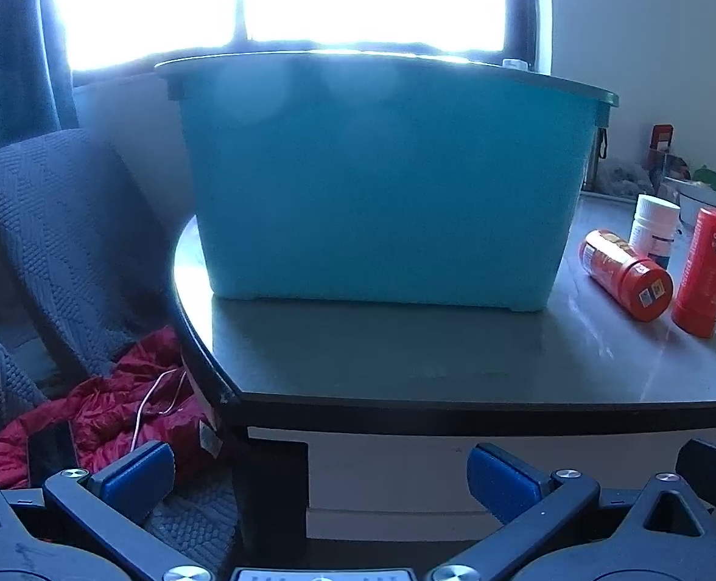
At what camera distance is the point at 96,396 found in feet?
1.972

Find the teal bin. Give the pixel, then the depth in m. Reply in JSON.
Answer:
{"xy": [377, 184], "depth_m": 0.290}

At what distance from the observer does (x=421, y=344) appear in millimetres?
307

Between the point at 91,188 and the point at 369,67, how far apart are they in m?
0.778

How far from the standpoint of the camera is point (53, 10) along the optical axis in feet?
2.404

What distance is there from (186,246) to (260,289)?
194mm

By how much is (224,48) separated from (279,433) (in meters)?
1.058

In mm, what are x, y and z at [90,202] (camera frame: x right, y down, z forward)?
(-528, -189, 788)

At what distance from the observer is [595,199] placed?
857 mm

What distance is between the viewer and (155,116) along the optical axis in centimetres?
94.3

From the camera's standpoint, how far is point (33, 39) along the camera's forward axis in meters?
0.707

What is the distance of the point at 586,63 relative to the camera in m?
0.893

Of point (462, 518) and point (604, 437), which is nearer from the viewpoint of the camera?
point (604, 437)

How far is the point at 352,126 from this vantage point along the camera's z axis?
26.8 centimetres

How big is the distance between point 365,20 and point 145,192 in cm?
70.7

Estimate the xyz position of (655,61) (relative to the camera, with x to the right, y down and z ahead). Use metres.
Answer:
(0.757, -0.599, 0.866)

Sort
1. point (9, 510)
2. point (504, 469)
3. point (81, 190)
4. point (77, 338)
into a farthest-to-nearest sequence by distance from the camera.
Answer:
point (81, 190) → point (77, 338) → point (504, 469) → point (9, 510)

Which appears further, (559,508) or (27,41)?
(27,41)
